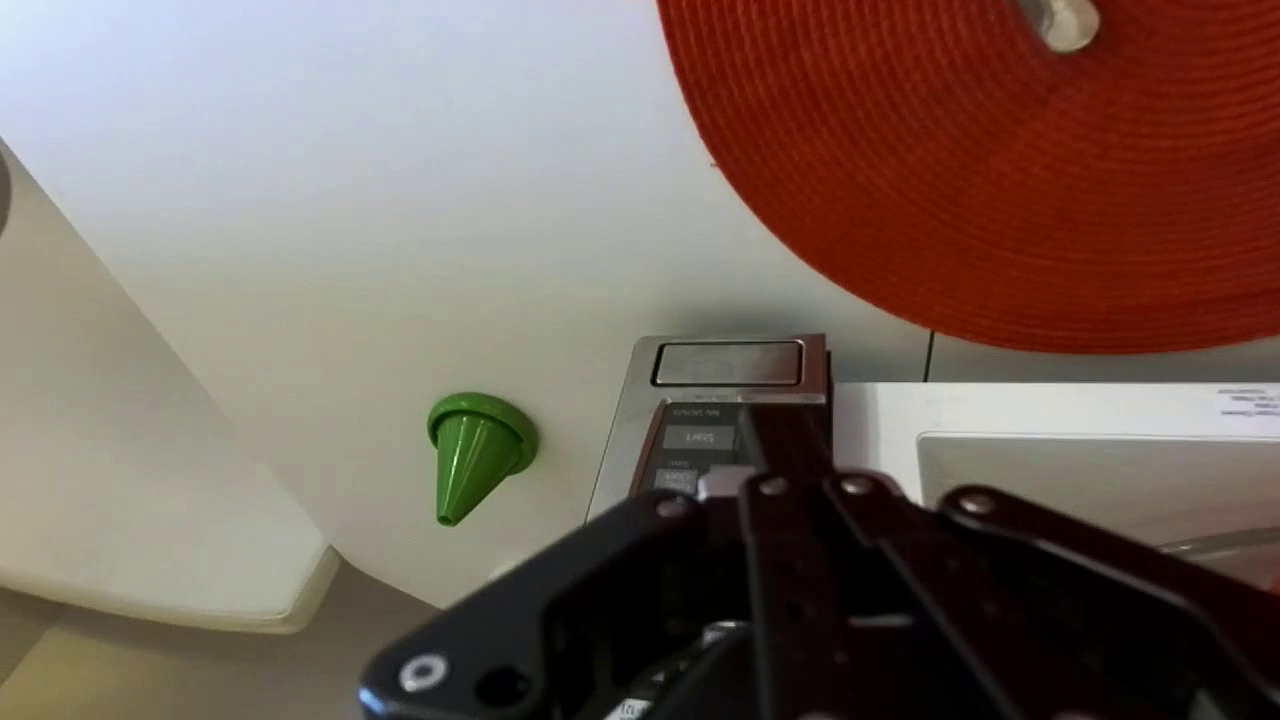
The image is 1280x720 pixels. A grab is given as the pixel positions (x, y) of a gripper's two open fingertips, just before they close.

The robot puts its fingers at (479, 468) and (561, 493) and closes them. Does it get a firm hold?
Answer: No

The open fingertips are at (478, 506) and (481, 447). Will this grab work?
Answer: Yes

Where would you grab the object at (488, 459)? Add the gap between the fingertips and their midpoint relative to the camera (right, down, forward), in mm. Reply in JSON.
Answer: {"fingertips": [[425, 461], [508, 485]], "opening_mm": 50, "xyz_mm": [-104, 64, 431]}

